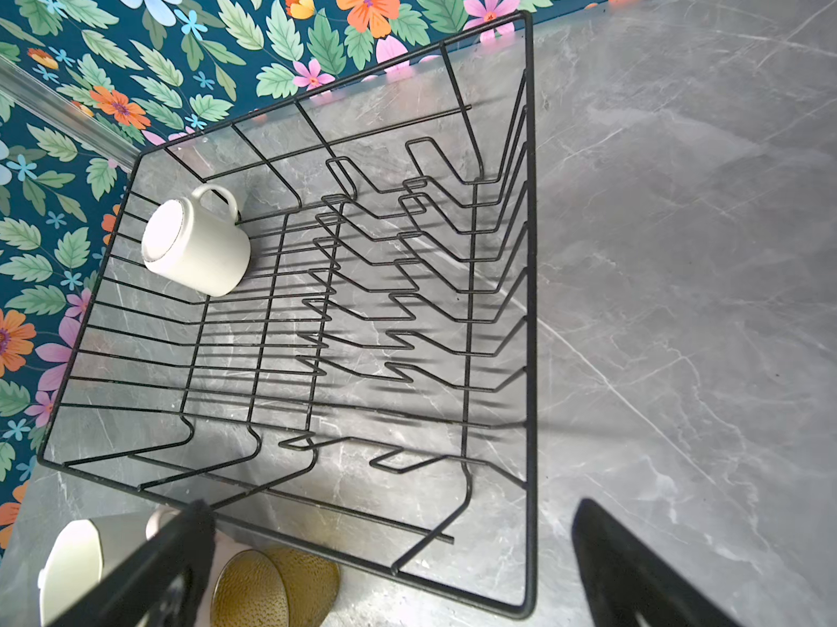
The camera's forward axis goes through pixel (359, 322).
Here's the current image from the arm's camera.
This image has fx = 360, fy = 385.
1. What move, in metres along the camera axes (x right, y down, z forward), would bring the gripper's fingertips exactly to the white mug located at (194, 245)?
-0.194, -0.117, 0.279
